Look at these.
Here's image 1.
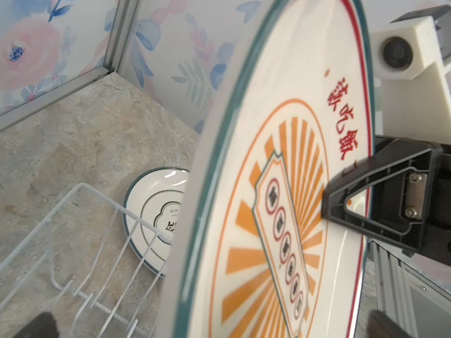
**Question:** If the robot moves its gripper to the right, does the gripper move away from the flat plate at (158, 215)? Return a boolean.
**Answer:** true

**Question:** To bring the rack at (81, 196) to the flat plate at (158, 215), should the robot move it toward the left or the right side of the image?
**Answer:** right

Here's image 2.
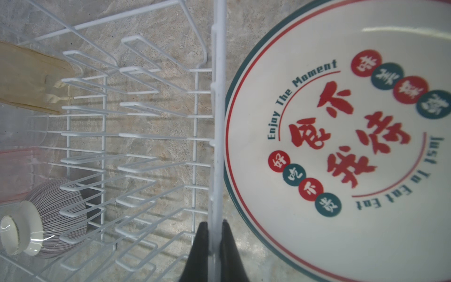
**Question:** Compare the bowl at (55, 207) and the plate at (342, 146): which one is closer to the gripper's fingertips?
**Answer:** plate

